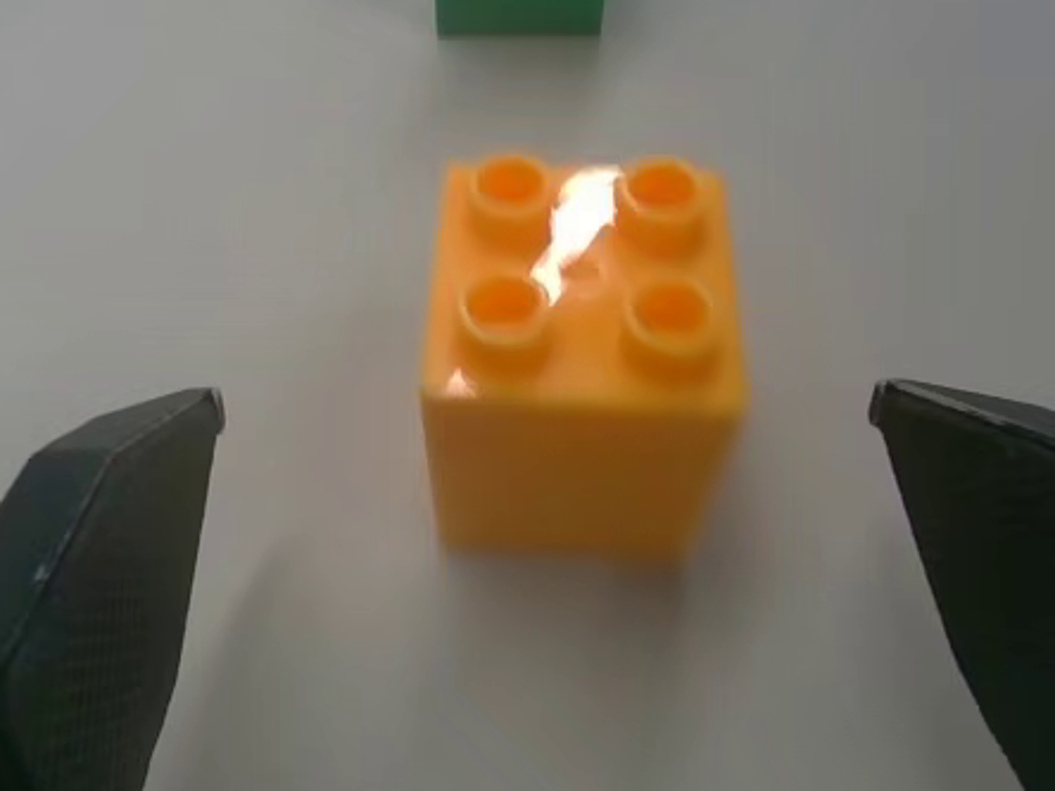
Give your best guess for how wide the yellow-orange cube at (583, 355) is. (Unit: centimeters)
Roughly 3.1 centimeters.

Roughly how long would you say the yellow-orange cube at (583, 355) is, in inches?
Roughly 1.8 inches.

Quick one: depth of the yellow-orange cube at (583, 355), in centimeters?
Roughly 9.2 centimeters.

